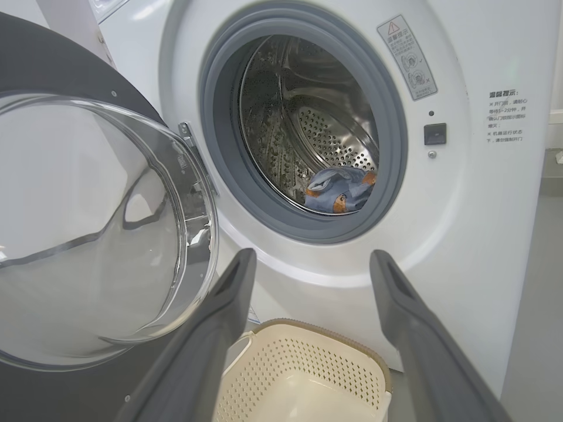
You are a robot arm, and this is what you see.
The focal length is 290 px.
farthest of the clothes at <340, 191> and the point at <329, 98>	The point at <329, 98>.
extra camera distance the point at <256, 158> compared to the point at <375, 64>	26.8 centimeters.
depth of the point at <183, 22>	38.2 centimeters.
